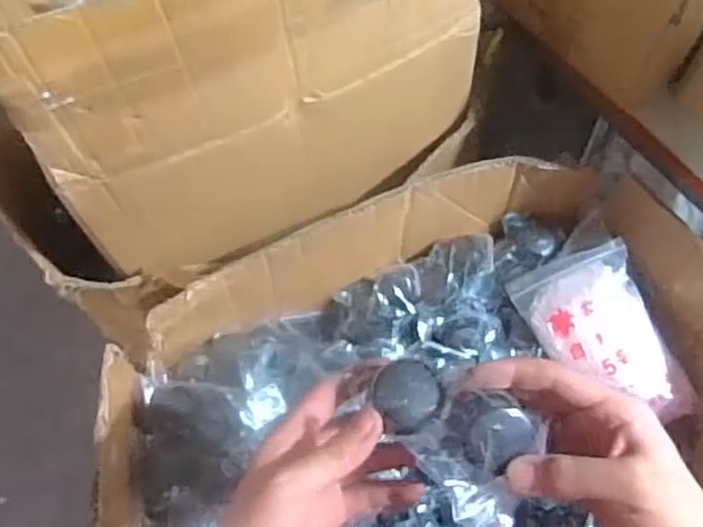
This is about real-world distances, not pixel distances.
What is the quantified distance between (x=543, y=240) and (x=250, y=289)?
0.34m

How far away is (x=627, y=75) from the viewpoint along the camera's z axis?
2.289ft

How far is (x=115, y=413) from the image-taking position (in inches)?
25.00

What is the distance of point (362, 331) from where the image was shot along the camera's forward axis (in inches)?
31.44

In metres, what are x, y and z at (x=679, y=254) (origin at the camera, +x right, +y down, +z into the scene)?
(0.348, -0.010, 0.719)

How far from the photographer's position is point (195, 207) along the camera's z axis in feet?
3.10

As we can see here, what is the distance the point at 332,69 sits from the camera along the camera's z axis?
0.62m

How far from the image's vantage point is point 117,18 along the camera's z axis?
1.596 ft

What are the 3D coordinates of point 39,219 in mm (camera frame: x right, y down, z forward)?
(-387, -55, 878)

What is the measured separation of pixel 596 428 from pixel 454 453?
83 millimetres

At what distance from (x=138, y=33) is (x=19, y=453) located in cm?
113.6

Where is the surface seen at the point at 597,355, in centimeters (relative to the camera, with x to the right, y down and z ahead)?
(26.0, 9.7, 71.9)

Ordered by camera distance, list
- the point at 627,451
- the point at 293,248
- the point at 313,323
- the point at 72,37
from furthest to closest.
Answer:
the point at 313,323
the point at 293,248
the point at 72,37
the point at 627,451

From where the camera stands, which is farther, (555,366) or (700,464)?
(700,464)

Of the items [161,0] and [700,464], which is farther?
[700,464]

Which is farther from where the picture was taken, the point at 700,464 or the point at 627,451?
the point at 700,464

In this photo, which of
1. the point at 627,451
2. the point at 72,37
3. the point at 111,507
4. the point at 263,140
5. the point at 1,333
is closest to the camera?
the point at 627,451

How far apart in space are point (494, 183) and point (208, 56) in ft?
1.13

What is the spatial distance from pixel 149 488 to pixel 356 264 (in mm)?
322

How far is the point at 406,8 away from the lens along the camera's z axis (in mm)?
602

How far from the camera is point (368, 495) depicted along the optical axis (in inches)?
17.25

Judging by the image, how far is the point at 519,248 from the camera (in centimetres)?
80.5

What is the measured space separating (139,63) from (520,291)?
0.47 metres
